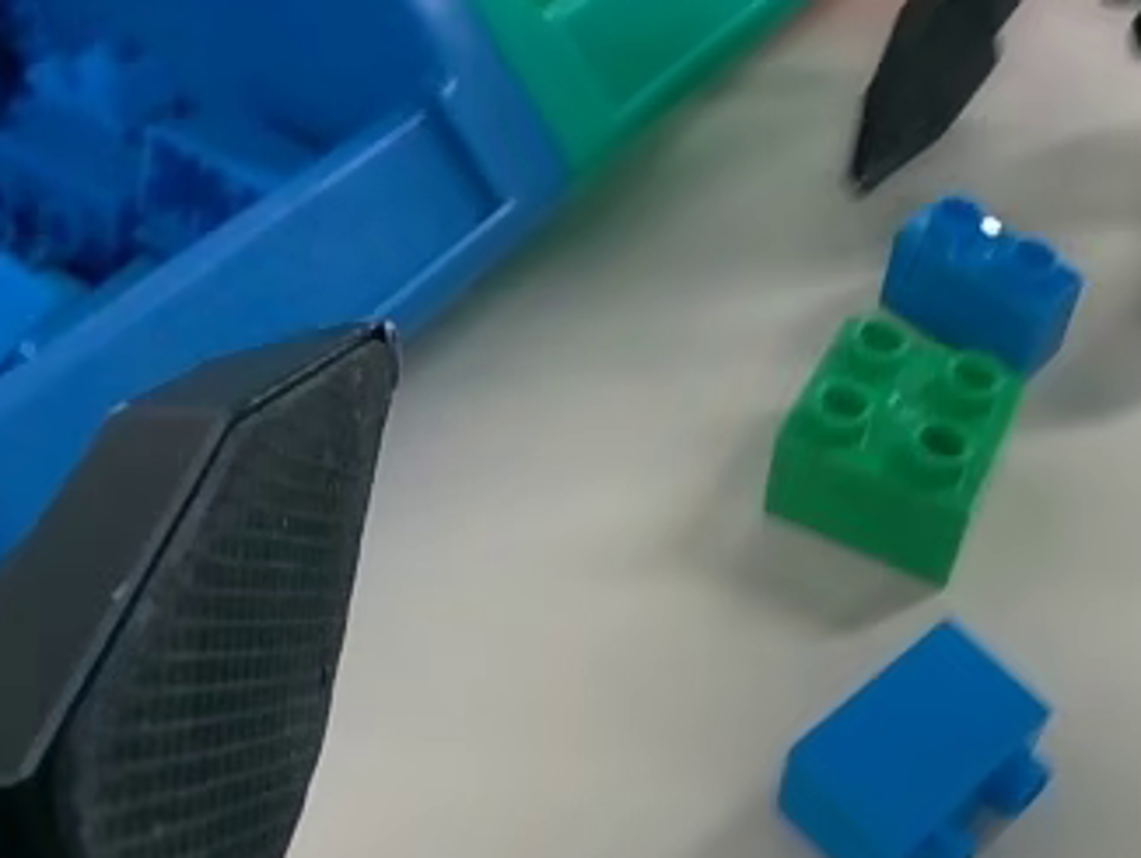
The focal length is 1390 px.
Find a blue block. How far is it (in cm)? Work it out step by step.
Location: (887, 786)
Edges: (831, 855), (1010, 677)
Size in the image = sqrt((1010 - 831)**2 + (855 - 677)**2) = 252 px
Real size ~ 3.3 cm
Distance = focal length * real size / size in the image = 1390 * 3.3 / 252 = 18.2 cm
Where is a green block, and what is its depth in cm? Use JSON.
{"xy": [887, 446], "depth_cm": 21.6}
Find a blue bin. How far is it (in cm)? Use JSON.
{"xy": [78, 75], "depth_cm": 24.5}
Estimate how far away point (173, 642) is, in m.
0.064
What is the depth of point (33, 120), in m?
0.243
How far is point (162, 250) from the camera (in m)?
0.232
